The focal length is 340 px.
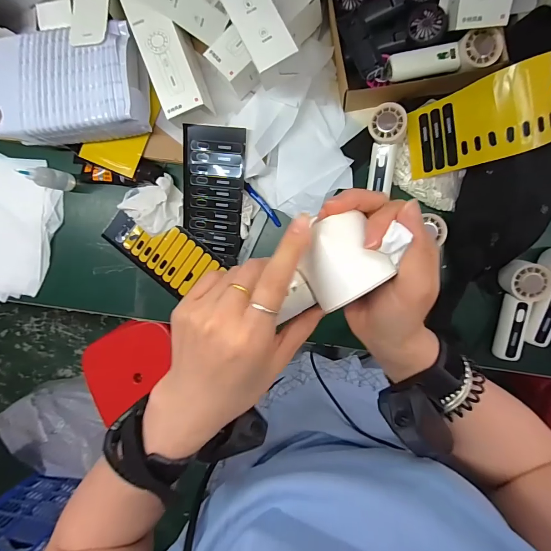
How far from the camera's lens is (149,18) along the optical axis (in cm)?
50.7

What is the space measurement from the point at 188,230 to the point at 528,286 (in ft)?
1.834

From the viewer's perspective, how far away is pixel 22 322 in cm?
145.9

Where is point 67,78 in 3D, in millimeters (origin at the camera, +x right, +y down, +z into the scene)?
(-325, -310, 524)

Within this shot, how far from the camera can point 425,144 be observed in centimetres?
50.5

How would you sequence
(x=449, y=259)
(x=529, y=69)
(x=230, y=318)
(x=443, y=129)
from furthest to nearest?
(x=449, y=259)
(x=443, y=129)
(x=529, y=69)
(x=230, y=318)

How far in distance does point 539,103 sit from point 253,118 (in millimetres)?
404

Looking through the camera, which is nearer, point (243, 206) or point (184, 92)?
point (184, 92)

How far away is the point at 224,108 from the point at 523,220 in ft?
1.639

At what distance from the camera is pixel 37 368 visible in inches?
57.93

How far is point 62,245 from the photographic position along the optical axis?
66.9 cm

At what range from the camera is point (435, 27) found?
0.455m

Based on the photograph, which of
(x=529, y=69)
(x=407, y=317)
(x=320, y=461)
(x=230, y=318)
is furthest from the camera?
(x=529, y=69)

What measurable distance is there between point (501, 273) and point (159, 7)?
678 millimetres

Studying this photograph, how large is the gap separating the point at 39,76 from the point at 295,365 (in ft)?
1.978

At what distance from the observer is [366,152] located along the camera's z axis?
1.766 ft

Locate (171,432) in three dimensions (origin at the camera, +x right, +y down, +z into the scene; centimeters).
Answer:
(-6.7, 10.1, 23.4)

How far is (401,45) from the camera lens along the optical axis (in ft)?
1.574

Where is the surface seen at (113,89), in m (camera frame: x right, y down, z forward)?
(-0.246, -0.284, 0.506)

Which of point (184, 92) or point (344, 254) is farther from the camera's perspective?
point (184, 92)

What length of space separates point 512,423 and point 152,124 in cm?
63.6

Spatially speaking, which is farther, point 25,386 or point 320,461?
point 25,386

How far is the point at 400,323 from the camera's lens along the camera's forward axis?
0.722 feet
